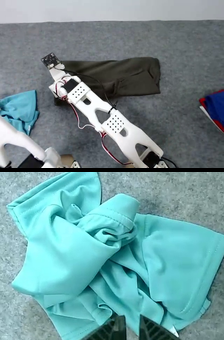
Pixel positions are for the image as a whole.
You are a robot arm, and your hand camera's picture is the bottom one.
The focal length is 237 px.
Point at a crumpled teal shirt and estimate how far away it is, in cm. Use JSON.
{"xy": [93, 255], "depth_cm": 21.6}
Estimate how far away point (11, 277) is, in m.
0.297
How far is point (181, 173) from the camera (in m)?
0.281
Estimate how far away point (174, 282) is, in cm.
25.8
